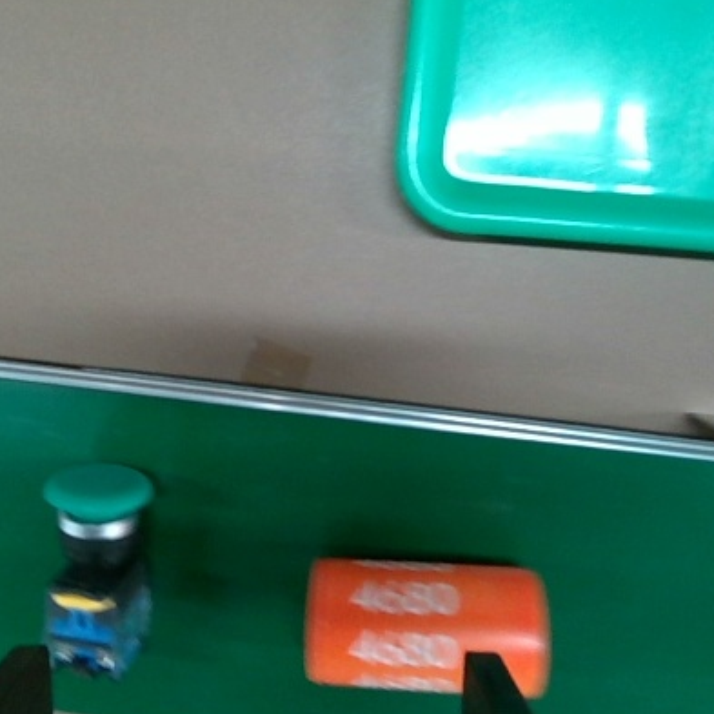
What's the physical length of the orange printed cylinder?
[a] 8 cm [b] 25 cm [c] 14 cm
a
Does the orange printed cylinder measure less than 5.6 cm from side to side?
[a] No [b] Yes
b
what is distance of the green button at 93,493 to the camera
[a] 26 cm [b] 62 cm [c] 40 cm [d] 96 cm
a
How much length does the green button at 93,493 have? A rough figure will do.
4 cm
